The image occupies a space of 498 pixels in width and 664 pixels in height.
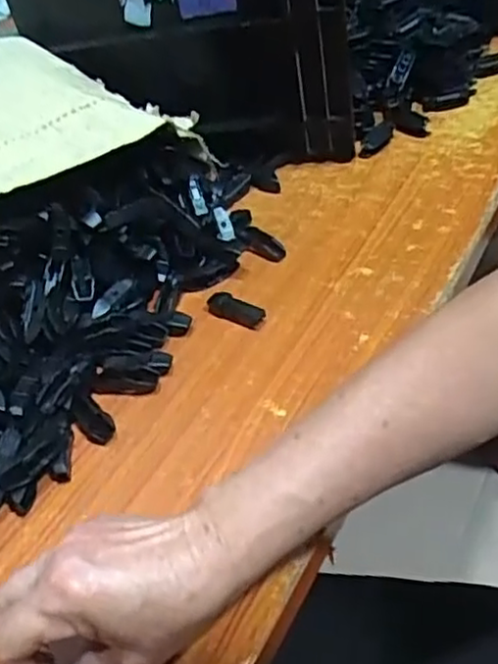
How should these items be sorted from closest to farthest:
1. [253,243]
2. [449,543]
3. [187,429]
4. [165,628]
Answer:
[165,628] < [187,429] < [253,243] < [449,543]

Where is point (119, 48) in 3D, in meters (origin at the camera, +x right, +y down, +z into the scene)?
(-0.122, -0.267, 0.647)

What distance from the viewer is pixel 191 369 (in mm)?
540

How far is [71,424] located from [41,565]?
0.168m

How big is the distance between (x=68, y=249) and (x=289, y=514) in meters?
0.321

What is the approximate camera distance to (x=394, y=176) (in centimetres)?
66.9

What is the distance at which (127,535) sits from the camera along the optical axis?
35.5 cm

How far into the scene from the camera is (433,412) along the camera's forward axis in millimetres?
350

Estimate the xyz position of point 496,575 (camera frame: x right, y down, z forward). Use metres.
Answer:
(0.368, 0.361, 1.056)

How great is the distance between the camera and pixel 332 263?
59.7cm

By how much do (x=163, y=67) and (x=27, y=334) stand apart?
29.5 centimetres

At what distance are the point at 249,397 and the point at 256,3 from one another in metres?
0.339

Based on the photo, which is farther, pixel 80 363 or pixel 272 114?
pixel 272 114

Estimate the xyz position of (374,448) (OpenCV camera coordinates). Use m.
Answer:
(0.063, 0.058, 0.352)

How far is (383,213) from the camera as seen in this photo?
2.078 feet

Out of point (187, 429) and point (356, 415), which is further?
point (187, 429)

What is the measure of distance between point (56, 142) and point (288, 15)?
222 mm

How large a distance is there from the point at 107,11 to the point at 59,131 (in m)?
0.151

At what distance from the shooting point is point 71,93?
0.578 meters

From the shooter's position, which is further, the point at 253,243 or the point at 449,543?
the point at 449,543

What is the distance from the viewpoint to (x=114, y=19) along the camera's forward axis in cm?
63.0

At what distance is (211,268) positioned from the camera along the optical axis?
0.602 metres

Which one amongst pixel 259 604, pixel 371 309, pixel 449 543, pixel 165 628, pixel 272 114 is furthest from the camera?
pixel 449 543
